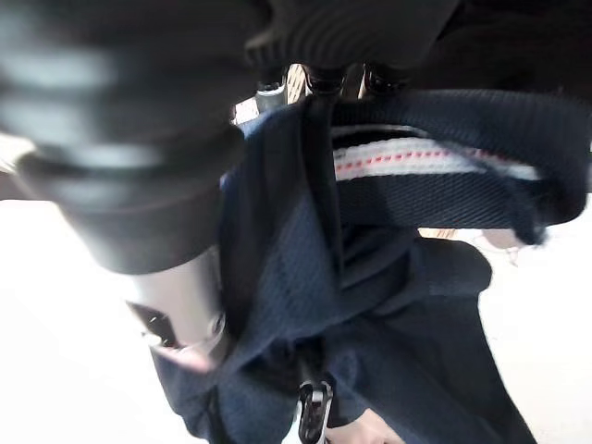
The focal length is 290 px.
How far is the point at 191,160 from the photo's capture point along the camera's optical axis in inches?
2.40

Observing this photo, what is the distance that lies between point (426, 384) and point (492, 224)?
0.230 feet

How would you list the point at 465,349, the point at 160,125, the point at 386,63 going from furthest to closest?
the point at 465,349 → the point at 386,63 → the point at 160,125

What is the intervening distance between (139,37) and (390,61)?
62 millimetres

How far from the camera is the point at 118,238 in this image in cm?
6.8

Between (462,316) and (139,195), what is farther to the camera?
(462,316)

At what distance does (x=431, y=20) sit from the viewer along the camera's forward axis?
67 mm

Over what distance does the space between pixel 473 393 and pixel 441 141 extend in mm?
109

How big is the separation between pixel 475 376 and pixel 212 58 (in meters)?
0.154

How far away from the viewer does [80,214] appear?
0.063 meters

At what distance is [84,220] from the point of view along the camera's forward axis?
0.210ft

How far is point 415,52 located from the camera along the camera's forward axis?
0.076 m

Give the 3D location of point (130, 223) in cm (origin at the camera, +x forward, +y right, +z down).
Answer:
(6.5, -3.4, -0.3)

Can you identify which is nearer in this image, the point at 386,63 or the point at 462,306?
the point at 386,63

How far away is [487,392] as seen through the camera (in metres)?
0.127

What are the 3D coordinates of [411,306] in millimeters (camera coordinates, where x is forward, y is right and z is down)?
(124, 55, 30)

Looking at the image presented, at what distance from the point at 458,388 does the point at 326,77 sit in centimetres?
13.8

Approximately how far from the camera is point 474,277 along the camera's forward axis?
0.420 ft

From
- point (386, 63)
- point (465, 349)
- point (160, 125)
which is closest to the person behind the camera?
point (160, 125)

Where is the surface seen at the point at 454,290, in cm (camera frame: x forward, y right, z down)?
(12.4, 7.3, 2.3)

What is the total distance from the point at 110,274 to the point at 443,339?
0.431ft

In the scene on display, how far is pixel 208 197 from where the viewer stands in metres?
0.071

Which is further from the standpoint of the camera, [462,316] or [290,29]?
[462,316]
